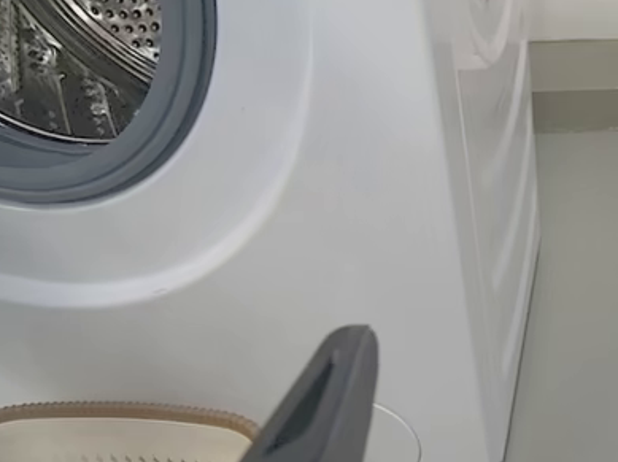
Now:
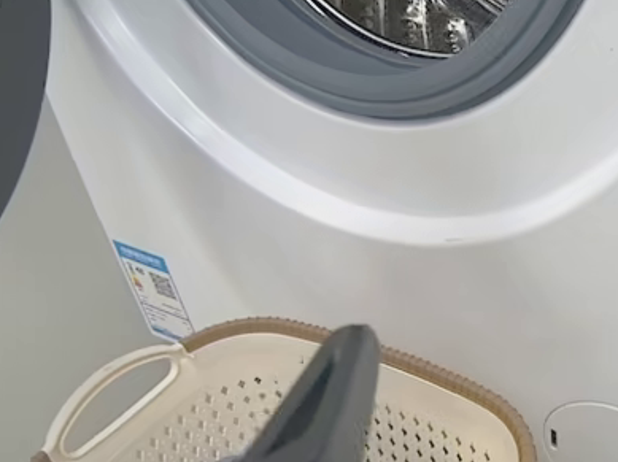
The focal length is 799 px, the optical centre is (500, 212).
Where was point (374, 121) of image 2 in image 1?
[60, 205]
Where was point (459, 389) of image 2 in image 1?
[195, 422]
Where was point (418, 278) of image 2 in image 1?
[135, 335]
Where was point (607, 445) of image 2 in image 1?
hidden
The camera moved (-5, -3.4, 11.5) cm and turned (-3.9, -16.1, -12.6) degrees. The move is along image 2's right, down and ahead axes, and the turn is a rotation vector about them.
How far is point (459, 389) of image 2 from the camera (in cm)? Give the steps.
Match in image 1: (195, 422)
Lens distortion: small
Corrected for the turn = (195, 422) rotated by (3.9, 16.1, 12.6) degrees = (405, 311)
Shift in y = 311 - 389 = -78 px
Pixels from centre = 311 - 212 = 99 px
Depth = (focal length * move down - pixels from centre * move ahead) / shift = (799 * (-3.4) - 99 * 11.5) / (-78) = (-2716.6 - 1138.5) / (-78) = -3855.1 / (-78) = 49.4 cm
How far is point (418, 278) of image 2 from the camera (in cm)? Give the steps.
Match in image 1: (135, 335)
Lens distortion: small
Corrected for the turn = (135, 335) rotated by (3.9, 16.1, 12.6) degrees = (371, 220)
Shift in y = 220 - 278 = -58 px
Pixels from centre = 220 - 212 = 8 px
Depth = (focal length * move down - pixels from centre * move ahead) / shift = (799 * (-3.4) - 8 * 11.5) / (-58) = (-2716.6 - 92) / (-58) = -2808.6 / (-58) = 48.4 cm
